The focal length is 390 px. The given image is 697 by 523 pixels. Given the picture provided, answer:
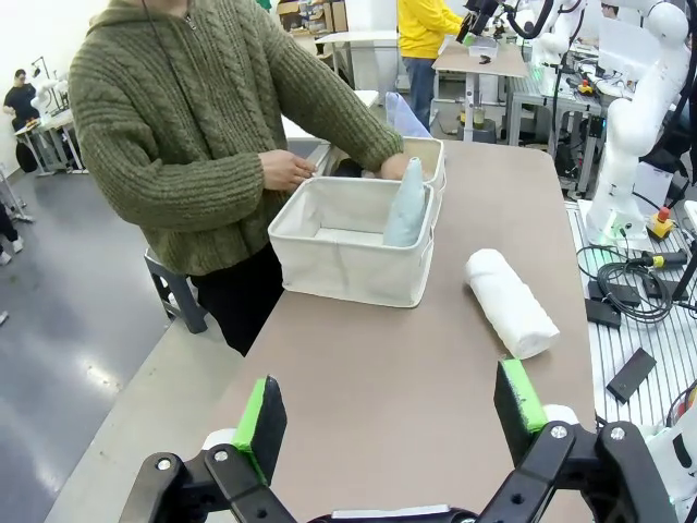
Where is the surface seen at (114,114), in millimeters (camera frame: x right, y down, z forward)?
(-344, -236, 504)

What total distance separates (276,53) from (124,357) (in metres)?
1.610

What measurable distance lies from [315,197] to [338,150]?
0.709 feet

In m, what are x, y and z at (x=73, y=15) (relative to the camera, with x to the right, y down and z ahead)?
(-3.345, -3.185, 3.387)

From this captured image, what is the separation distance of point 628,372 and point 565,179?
218.4cm

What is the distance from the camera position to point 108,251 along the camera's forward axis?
231.5 centimetres

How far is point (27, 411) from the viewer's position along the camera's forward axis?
4.630ft

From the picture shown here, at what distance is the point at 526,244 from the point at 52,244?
2995mm

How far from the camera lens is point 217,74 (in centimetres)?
61.7

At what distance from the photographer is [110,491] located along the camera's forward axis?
1178mm

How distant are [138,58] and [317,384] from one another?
60.2 cm

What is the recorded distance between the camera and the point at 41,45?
3.228 metres

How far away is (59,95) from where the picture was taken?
354.0 cm

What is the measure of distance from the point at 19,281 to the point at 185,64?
250.2 centimetres

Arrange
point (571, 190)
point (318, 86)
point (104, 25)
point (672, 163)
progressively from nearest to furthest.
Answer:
point (104, 25) < point (318, 86) < point (672, 163) < point (571, 190)

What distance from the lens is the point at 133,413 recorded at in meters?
1.452

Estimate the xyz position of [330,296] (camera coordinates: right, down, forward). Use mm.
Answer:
(-19, 51, 746)

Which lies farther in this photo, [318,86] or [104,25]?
[318,86]

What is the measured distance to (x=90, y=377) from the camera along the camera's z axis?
5.265 ft

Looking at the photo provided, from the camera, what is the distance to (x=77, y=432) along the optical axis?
1.378 meters

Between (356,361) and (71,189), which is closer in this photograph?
(356,361)

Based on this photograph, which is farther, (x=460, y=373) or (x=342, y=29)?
(x=342, y=29)

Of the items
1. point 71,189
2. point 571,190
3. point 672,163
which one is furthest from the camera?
point 71,189
